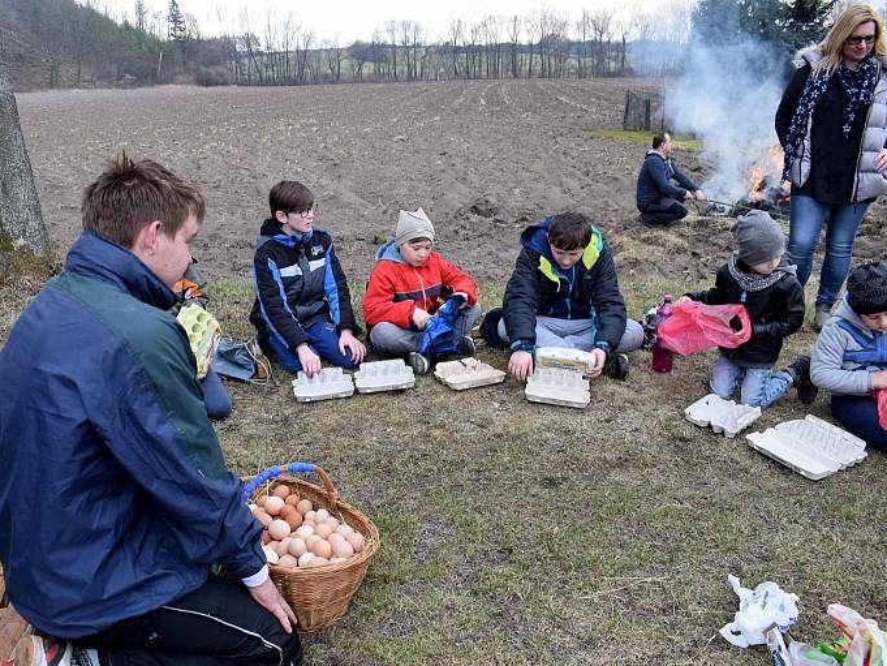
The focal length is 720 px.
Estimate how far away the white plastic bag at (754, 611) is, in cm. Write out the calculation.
Edges: (726, 624), (795, 624)
True size ≈ 26.1 cm
Apparent size = 795 - 726 = 69 px
Depth = focal length × true size / apparent size = 720 × 26.1 / 69 = 272.3 cm
